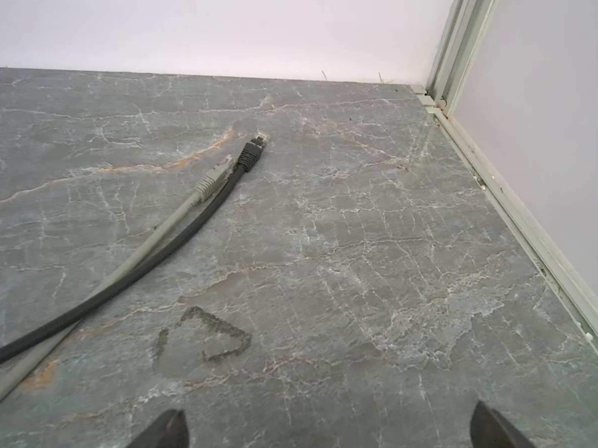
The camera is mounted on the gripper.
Query: Can you tell how far the spot at pixel (423, 347) is from the camera? Reply in plain English.
Result: Approximately 19 centimeters.
Query: how far is the spot at pixel (541, 66) from the spot at pixel (471, 200) in real life
Reply in plain English.
Result: About 16 centimeters apart.
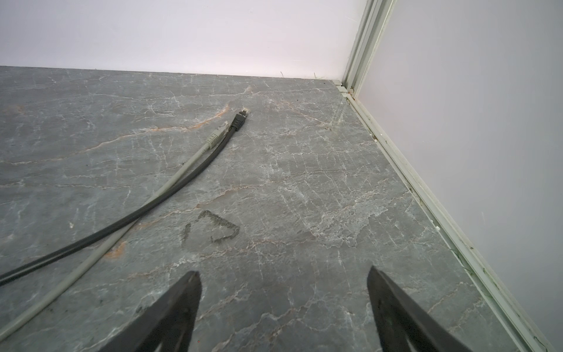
Query: Can you tell how far the spot at pixel (457, 48) is from the camera? Reply in plain English.
Result: Approximately 26 centimeters.
Query: how far is the spot at pixel (324, 272) from the spot at pixel (457, 48) in real life
Reply in plain English.
Result: About 32 centimeters apart.
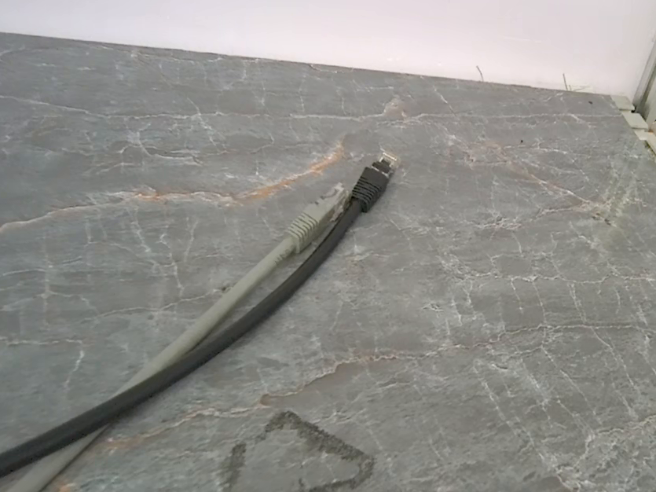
Query: Can you tell how far the spot at pixel (378, 447) is from the camera? Reply in plain English.
Result: Approximately 19 centimeters.
Query: how far is the spot at pixel (617, 322) from the spot at pixel (154, 85) in real life
Reply in plain English.
Result: About 30 centimeters apart.
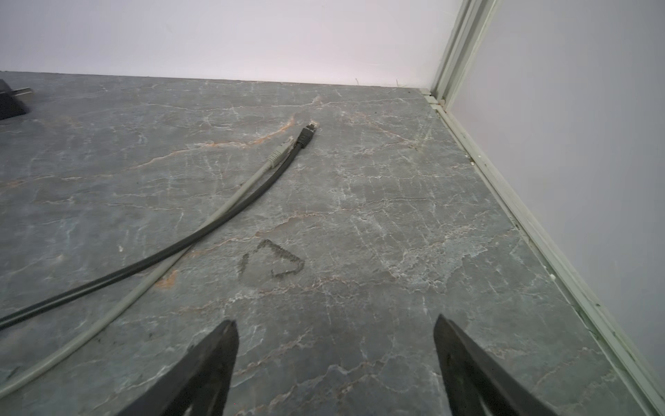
Query: Can you tell how far the spot at pixel (217, 357) is from the camera? Reply in plain English.
Result: Approximately 8 centimeters.
Query: how far is the spot at pixel (217, 357) from the spot at pixel (66, 332) in real life
Reply in plain English.
Result: About 14 centimeters apart.
